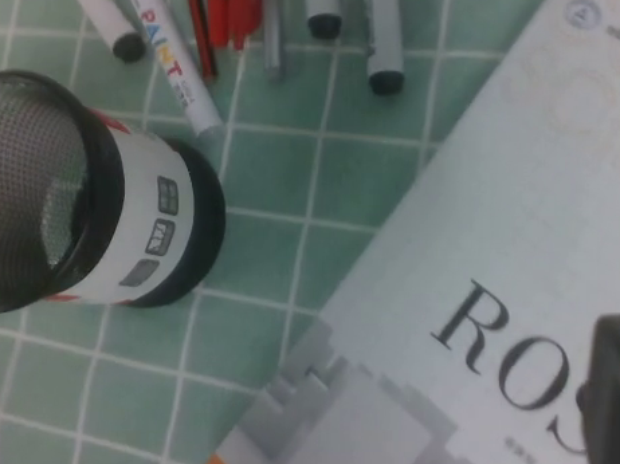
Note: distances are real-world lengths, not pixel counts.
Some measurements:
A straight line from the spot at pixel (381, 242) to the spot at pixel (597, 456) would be 23.1 cm long.
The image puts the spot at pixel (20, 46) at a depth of 43.9 cm.
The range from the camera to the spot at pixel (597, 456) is 11.4 cm.
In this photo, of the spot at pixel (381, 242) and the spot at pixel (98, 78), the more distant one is the spot at pixel (98, 78).
